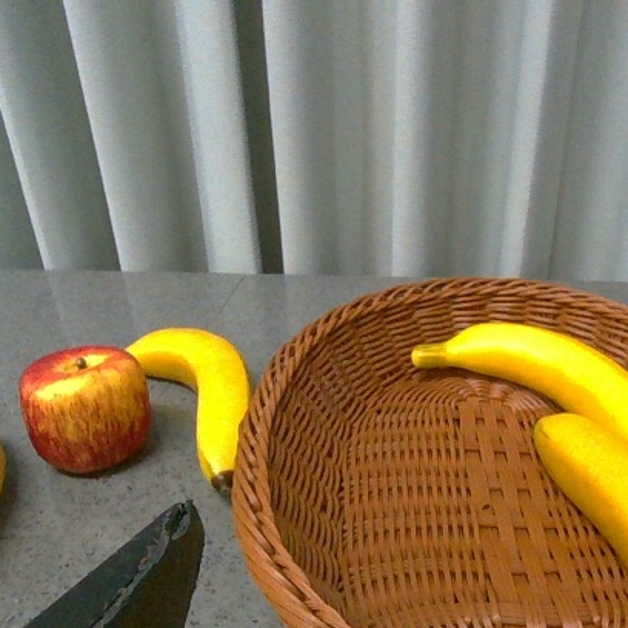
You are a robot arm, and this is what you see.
**After turning the image a quarter turn counterclockwise, would the banana located at [203, 385] sit above or below the apple located at [82, 405]?
a) below b) above**
b

**Should a planner that only sees the left half of the picture be able to grasp the banana located at [203, 385]?
a) yes b) no**
a

**If only the right half of the picture were kept, would the apple located at [82, 405] be cropped out?
a) yes b) no**
a

